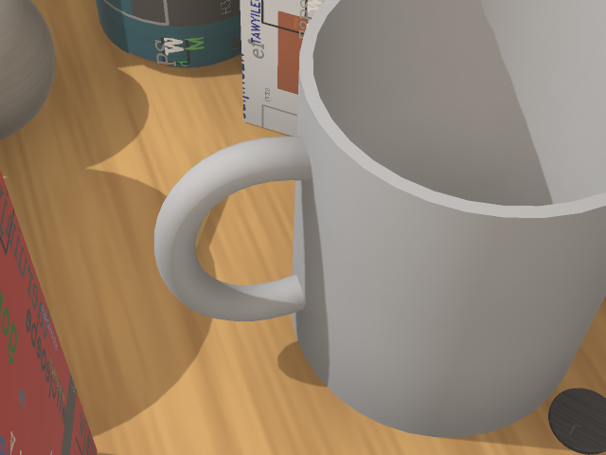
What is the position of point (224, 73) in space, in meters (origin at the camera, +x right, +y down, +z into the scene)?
(-0.029, -0.057, 0.339)

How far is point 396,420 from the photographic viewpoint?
0.817 ft

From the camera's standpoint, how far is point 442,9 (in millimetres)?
240

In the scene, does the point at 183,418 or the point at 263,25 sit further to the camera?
the point at 263,25

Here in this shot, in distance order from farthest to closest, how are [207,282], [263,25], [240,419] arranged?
1. [263,25]
2. [240,419]
3. [207,282]

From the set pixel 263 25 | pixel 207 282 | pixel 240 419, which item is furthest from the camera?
pixel 263 25

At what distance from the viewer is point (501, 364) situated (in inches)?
8.73

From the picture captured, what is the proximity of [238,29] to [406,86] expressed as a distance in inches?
3.60

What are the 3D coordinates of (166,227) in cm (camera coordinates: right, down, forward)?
(-3.1, 0.0, 21.0)

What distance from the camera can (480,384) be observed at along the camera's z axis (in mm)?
228

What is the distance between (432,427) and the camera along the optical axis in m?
0.25

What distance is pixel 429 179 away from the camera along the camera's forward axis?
0.961ft

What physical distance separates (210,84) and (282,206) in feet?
0.21

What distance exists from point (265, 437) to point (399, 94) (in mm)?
103

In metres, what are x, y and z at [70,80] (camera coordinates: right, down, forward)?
(-0.085, -0.054, 0.335)

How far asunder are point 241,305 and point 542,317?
79mm

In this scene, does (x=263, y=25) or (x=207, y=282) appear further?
(x=263, y=25)

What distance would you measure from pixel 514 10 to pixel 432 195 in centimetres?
8.2

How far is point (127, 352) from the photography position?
0.27 meters

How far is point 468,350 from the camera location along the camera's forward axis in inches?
8.47

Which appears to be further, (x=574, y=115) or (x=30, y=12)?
(x=30, y=12)

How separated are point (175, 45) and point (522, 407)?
17.2cm

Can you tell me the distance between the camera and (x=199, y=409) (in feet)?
0.84
